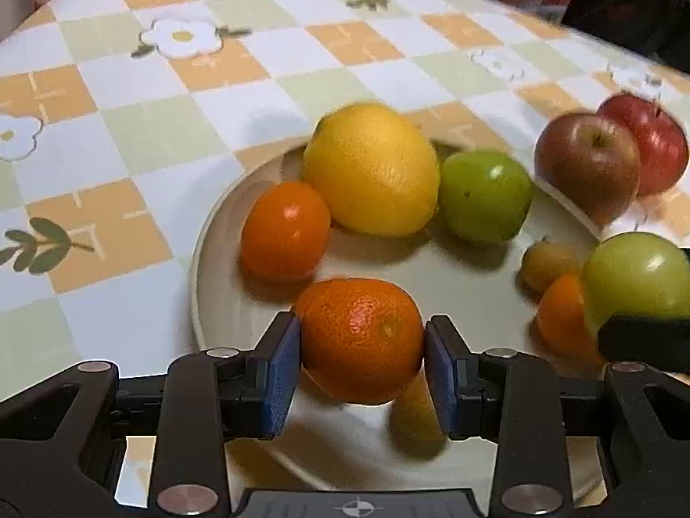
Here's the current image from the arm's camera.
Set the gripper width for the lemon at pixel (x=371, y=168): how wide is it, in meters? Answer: 0.061 m
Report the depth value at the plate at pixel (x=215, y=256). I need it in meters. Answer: 0.226 m
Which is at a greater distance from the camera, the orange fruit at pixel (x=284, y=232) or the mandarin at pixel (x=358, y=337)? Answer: the orange fruit
